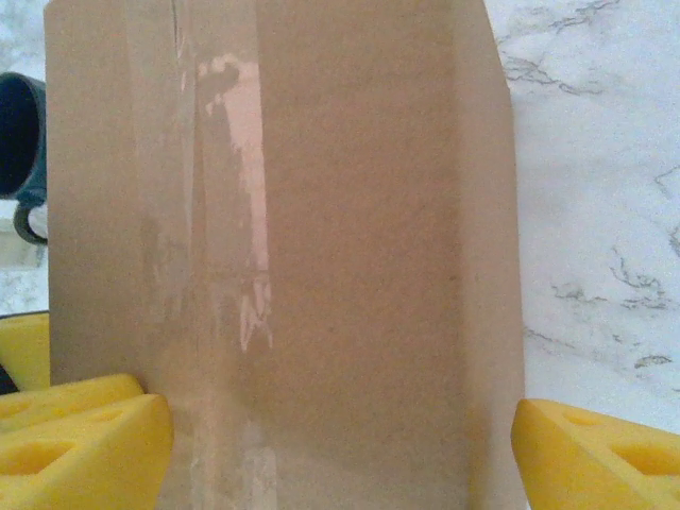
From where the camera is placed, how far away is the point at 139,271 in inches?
4.42

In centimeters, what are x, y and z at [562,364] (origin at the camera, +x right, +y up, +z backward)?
(11.5, -5.5, -21.4)

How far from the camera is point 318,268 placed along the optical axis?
90mm

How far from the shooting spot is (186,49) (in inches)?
4.00

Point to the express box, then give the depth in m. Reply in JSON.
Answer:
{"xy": [287, 255], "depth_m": 0.092}

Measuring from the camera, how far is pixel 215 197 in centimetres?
9.7

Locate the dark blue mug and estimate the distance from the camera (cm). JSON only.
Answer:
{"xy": [19, 138], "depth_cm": 33.4}

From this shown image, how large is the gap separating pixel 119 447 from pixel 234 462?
0.103 ft

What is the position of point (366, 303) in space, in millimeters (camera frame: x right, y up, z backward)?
(5, -9, -85)

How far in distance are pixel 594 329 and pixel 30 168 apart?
1.369 feet

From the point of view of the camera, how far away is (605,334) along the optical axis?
0.676 ft

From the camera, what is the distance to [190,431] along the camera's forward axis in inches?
4.09

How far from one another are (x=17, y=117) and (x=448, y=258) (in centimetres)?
38.4

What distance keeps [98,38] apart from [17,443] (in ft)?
0.350

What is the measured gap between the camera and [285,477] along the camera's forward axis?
9.2cm

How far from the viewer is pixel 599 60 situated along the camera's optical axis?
0.682 ft

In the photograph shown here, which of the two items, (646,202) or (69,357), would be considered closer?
(69,357)

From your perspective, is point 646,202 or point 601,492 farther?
point 646,202
